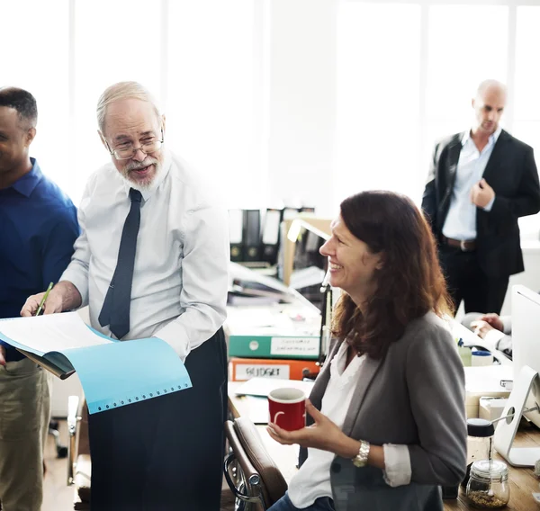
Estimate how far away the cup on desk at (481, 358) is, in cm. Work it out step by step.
Edge pixels: (471, 358), (493, 358)
True size: about 7.6 cm
Size in pixels = 493 - 471 = 22 px
Focal length: about 700 px
Distance from the camera = focal length * true size / size in pixels = 700 * 7.6 / 22 = 241.8 cm
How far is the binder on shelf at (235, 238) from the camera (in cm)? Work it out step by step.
Edge pixels: (235, 208), (235, 261)
True size: about 29.3 cm
Size in pixels = 261 - 208 = 53 px
Distance from the camera = focal length * true size / size in pixels = 700 * 29.3 / 53 = 387.0 cm
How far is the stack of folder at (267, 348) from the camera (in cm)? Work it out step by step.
Edge pixels: (228, 343), (320, 343)
True size: about 33.5 cm
Size in pixels = 320 - 228 = 92 px
Distance from the camera = focal length * true size / size in pixels = 700 * 33.5 / 92 = 254.9 cm
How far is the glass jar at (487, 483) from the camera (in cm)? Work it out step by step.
Edge pixels: (487, 459), (487, 508)
True size: about 11.1 cm
Size in pixels = 508 - 459 = 49 px
Distance from the camera = focal length * true size / size in pixels = 700 * 11.1 / 49 = 158.6 cm
